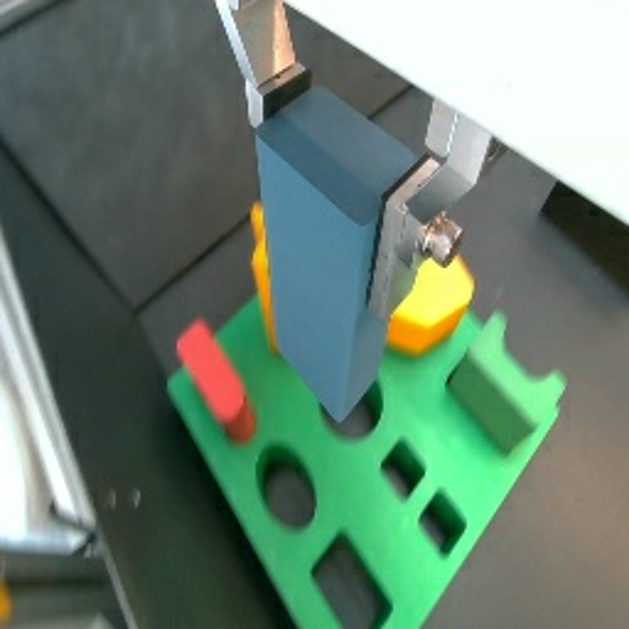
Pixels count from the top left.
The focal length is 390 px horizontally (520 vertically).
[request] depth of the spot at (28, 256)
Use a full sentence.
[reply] From where the picture was taken, the spot at (28, 256) is about 28.3 cm away.
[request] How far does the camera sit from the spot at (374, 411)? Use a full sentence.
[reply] The spot at (374, 411) lies at roughly 35.1 cm from the camera.
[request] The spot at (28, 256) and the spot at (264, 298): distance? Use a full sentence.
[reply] The estimated distance from the spot at (264, 298) to the spot at (28, 256) is 17.8 cm.
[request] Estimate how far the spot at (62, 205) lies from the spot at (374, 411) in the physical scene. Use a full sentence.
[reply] Measured point to point, the spot at (374, 411) and the spot at (62, 205) are 32.8 cm apart.
